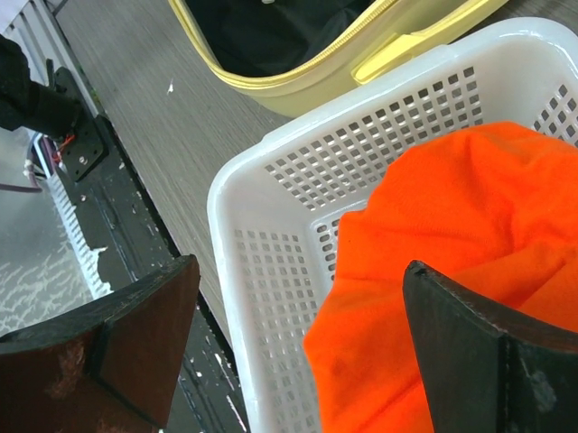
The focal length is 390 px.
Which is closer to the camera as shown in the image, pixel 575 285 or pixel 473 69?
pixel 575 285

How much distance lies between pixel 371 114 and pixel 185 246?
270 mm

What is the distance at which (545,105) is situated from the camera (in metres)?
0.241

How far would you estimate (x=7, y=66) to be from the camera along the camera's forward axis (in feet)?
1.523

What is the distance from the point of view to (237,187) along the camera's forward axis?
0.994 ft

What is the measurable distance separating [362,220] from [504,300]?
111 mm

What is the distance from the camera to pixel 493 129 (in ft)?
0.764

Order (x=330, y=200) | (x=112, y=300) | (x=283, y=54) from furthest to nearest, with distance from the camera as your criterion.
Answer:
(x=283, y=54), (x=330, y=200), (x=112, y=300)

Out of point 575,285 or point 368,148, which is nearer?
point 575,285

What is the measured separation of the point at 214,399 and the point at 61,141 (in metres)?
0.421

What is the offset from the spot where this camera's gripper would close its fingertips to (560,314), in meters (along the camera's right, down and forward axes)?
(0.114, 0.023, 0.013)

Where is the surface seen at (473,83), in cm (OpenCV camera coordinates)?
(12.1, -8.7, 25.0)

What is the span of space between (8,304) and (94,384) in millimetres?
615

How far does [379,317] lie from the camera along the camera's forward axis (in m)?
0.210

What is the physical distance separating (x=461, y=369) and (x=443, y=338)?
0.041 ft

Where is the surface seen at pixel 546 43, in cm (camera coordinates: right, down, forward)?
(14.9, -10.0, 21.8)

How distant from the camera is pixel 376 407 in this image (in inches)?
8.33

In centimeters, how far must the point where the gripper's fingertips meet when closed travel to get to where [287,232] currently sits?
20.7

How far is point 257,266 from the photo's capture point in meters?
0.308

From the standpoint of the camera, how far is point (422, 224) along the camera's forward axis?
231mm

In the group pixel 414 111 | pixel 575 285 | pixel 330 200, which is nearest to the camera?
pixel 575 285

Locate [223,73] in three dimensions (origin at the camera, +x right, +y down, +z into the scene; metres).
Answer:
(-0.050, -0.111, 0.306)

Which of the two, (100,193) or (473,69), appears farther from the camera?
(100,193)

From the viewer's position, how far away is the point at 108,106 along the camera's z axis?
561mm

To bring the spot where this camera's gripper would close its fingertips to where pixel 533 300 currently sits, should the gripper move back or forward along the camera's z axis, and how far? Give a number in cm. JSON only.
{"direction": "forward", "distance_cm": 2.0}

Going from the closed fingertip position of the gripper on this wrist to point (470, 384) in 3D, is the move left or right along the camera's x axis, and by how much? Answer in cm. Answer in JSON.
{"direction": "right", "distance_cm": 3.8}

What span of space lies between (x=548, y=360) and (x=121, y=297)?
9.6 cm
